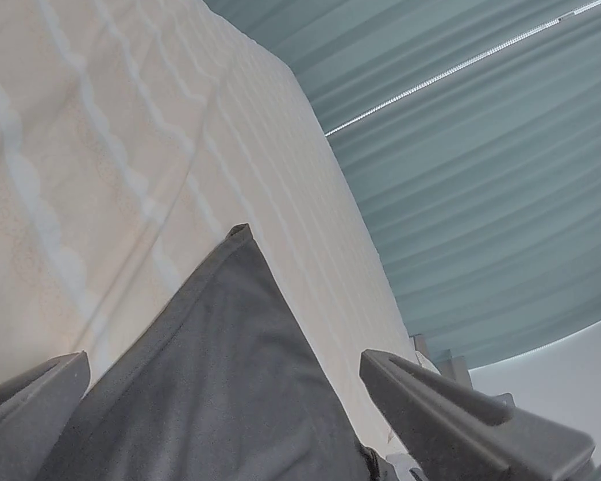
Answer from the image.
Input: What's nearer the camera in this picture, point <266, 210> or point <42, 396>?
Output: point <42, 396>
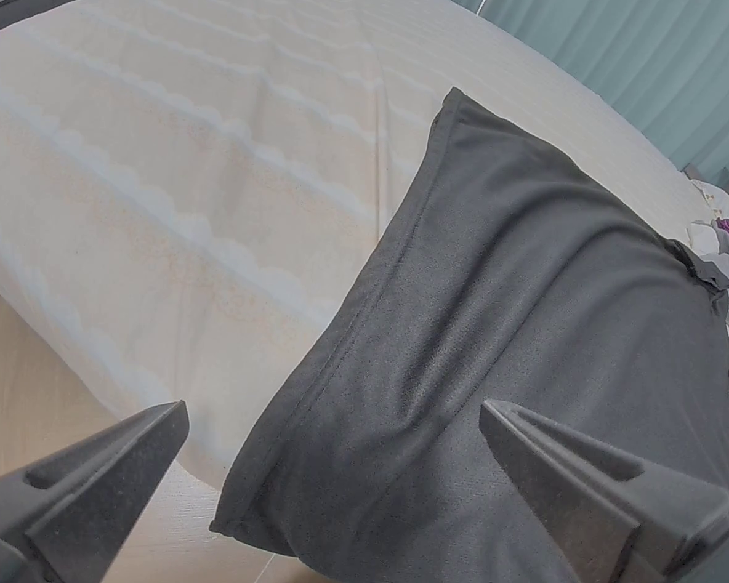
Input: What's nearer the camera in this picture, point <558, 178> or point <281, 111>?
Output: point <281, 111>
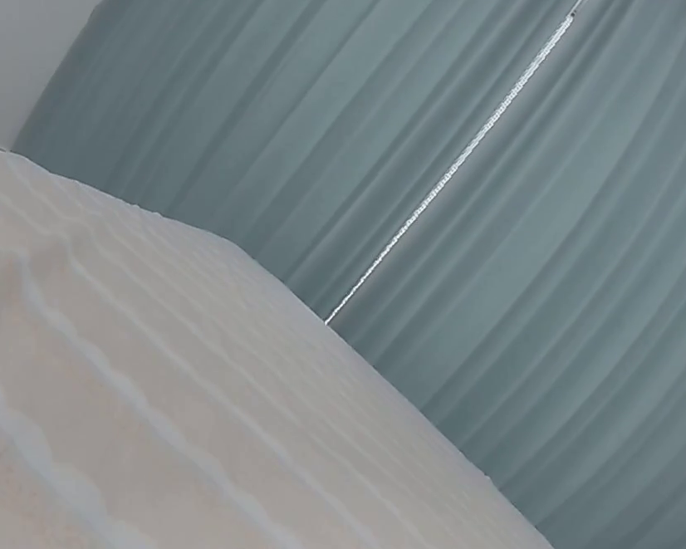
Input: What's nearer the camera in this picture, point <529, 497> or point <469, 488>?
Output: point <469, 488>
